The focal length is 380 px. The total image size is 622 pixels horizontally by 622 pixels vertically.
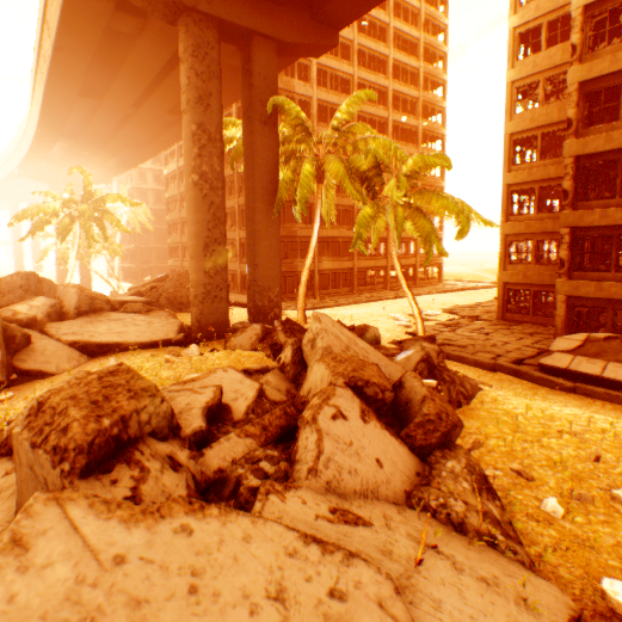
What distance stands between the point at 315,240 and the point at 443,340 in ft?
26.9

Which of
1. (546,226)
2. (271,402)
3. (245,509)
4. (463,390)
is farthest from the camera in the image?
(546,226)

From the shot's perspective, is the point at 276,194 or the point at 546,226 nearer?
the point at 276,194

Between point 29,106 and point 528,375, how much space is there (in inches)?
1665

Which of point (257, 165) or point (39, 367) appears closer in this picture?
point (39, 367)

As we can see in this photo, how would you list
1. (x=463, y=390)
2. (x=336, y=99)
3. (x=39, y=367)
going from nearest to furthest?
1. (x=463, y=390)
2. (x=39, y=367)
3. (x=336, y=99)

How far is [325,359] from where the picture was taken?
742 cm

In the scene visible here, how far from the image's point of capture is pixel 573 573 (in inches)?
191

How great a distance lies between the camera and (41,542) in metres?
2.37

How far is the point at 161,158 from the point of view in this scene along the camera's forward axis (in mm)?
59144

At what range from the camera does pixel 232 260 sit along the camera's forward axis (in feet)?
120

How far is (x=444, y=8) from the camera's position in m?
42.6

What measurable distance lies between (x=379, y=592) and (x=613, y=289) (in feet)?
59.5

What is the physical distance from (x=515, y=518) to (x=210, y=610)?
508cm

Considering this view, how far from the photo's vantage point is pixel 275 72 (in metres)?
17.0

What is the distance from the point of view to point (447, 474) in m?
5.89

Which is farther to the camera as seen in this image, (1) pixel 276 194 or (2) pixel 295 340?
(1) pixel 276 194

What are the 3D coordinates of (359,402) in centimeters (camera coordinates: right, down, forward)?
(78, 150, 644)

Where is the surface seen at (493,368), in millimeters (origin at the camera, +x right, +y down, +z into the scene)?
(6942, 2156, 15253)

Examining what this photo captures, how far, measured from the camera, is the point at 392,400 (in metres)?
7.10

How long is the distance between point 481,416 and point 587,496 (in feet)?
10.9

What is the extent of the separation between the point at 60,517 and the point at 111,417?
1542 millimetres

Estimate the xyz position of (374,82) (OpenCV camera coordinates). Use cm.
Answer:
(611, -2243, 3674)
